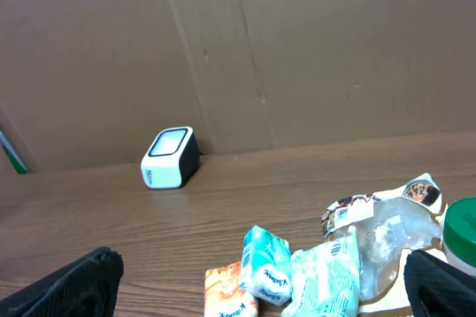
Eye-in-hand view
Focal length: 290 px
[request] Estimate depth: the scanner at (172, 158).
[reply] Around 563 mm
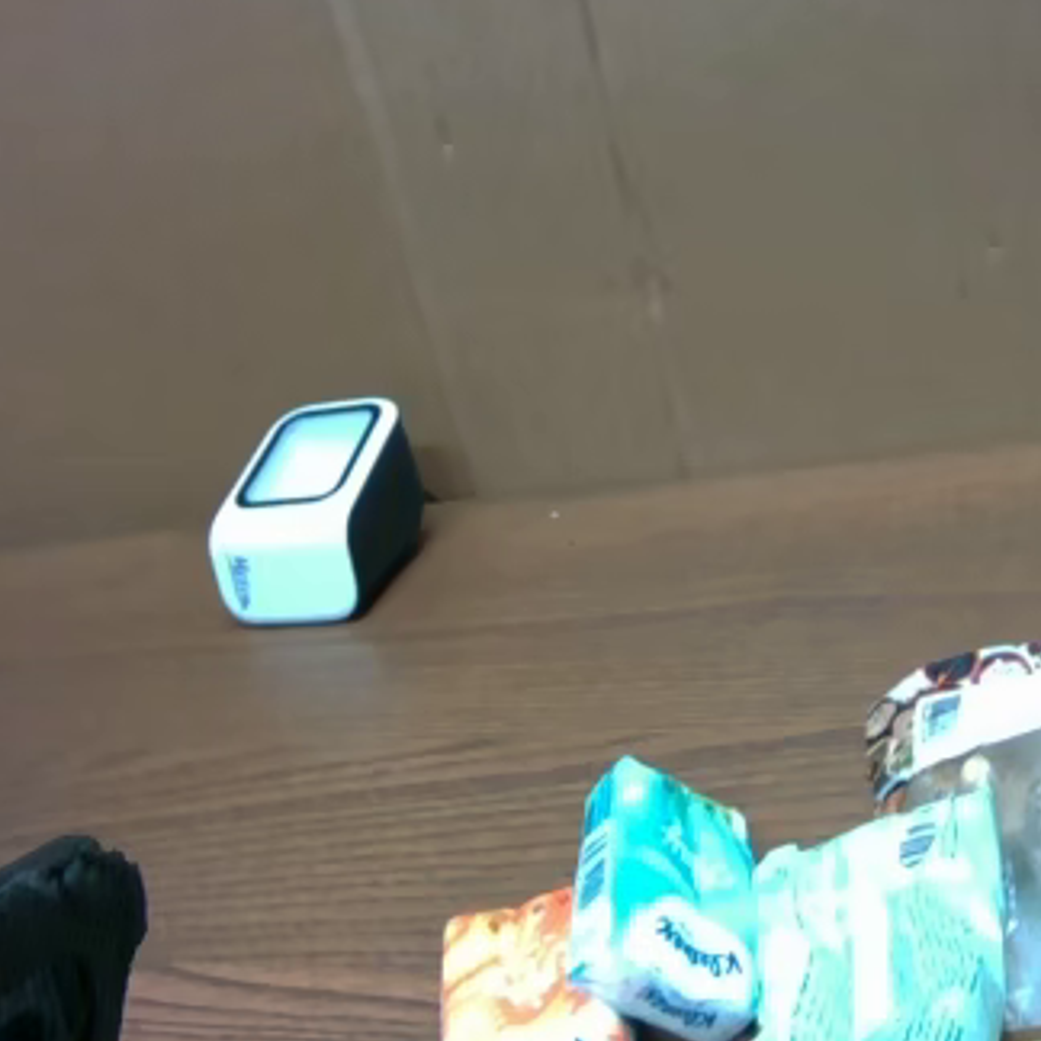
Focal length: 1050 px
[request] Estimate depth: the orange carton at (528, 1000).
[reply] Around 285 mm
